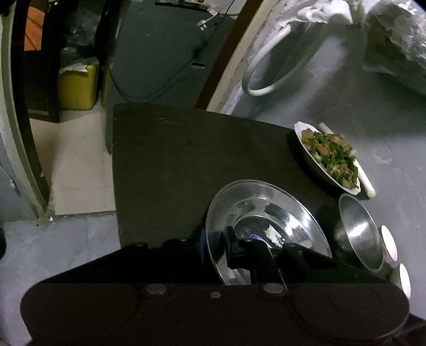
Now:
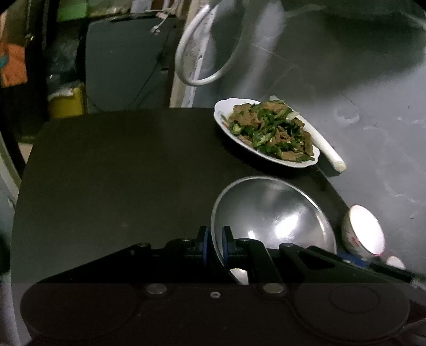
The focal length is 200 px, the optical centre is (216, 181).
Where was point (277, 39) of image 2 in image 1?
[334, 73]
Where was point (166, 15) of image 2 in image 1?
[215, 11]
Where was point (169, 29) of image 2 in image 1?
[211, 26]
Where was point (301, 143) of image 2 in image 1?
[352, 173]
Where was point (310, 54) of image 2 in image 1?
[363, 98]
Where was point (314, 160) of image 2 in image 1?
[358, 188]
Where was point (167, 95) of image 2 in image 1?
[205, 93]
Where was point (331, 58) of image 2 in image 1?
[380, 107]
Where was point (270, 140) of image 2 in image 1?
[338, 170]
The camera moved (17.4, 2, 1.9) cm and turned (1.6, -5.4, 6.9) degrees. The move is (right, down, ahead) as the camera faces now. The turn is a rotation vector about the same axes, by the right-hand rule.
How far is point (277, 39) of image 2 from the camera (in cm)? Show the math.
Same point in image 1: (334, 73)
Lens distortion: too large to triangulate
Depth ≈ 37.0 cm
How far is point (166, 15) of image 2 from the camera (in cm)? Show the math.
Same point in image 1: (215, 11)
Lens distortion: too large to triangulate
Depth ≈ 56.5 cm
